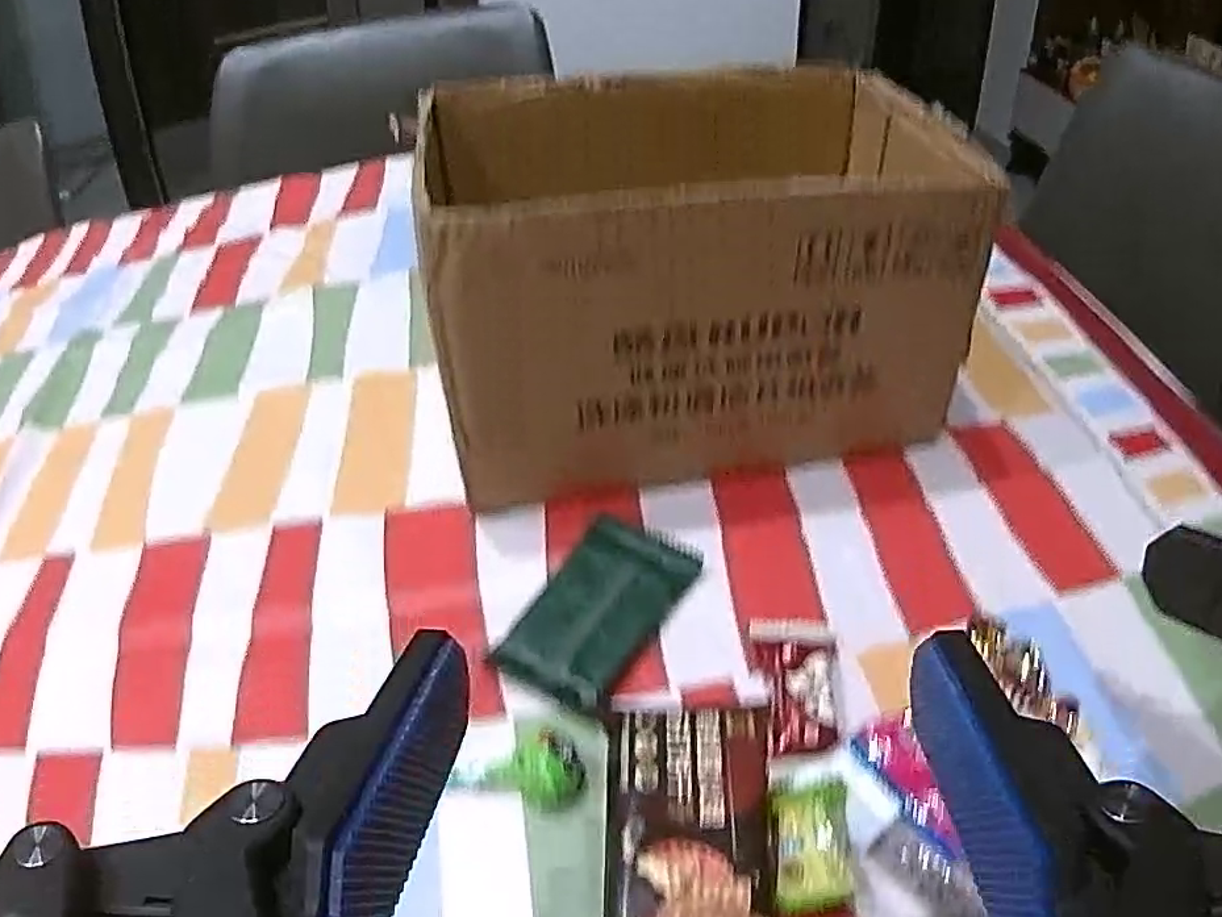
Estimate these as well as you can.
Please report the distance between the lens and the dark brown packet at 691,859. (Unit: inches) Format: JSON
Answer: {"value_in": 9.0}
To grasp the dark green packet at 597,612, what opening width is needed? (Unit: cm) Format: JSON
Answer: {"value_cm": 4.9}
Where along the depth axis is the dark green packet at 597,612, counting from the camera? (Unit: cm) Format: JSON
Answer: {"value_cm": 30.7}
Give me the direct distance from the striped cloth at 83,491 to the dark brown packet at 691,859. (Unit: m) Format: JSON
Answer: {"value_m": 0.368}
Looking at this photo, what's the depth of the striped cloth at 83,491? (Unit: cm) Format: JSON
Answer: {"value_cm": 35.2}
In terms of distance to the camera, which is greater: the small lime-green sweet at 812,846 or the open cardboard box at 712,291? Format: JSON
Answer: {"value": "open cardboard box"}
